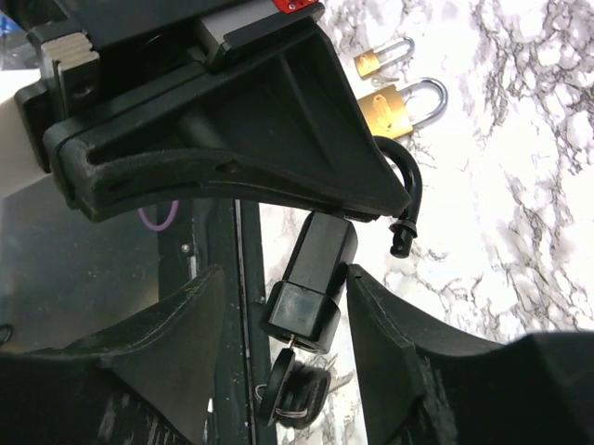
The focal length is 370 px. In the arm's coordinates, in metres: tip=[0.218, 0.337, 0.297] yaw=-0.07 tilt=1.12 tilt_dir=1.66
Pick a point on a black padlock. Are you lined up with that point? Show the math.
Black padlock: at (302, 312)
Spot straight below the gripper: (373, 294)
Gap right in the picture ≈ 0.012 m (measured parallel to the ground, though from here the point appears left of the landing spot)
Gap up in the picture ≈ -0.016 m
Picture right, in the arm's axes = (cos(yaw), sin(yaw)) = (cos(-0.07), sin(-0.07)) = (0.998, -0.070)
Picture up, in the arm's axes = (-sin(yaw), cos(yaw)) = (0.070, 0.998)
Move = gap right × picture right + gap up × picture up = 0.012 × (0.998, -0.070) + (-0.016) × (0.070, 0.998) = (0.011, -0.017) m
Target = tip + move = (0.218, 0.337) + (0.011, -0.017) = (0.229, 0.320) m
Distance to move = √(0.011² + (-0.017)²) = 0.02025 m
Lined up (within 0.02 m)? 0.02025 ≥ 0.02, so no
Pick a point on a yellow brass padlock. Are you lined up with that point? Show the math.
Yellow brass padlock: at (368, 64)
Spot straight below the gripper: (373, 294)
Gap right in the picture ≈ 0.011 m
Gap up in the picture ≈ 0.283 m
Picture right, in the arm's axes = (cos(yaw), sin(yaw)) = (cos(-0.07), sin(-0.07)) = (0.998, -0.070)
Picture up, in the arm's axes = (-sin(yaw), cos(yaw)) = (0.070, 0.998)
Move = gap right × picture right + gap up × picture up = 0.011 × (0.998, -0.070) + 0.283 × (0.070, 0.998) = (0.031, 0.282) m
Target = tip + move = (0.218, 0.337) + (0.031, 0.282) = (0.249, 0.619) m
Distance to move = √(0.031² + 0.282²) = 0.284 m
Lined up (within 0.02 m)? 0.284 ≥ 0.02, so no
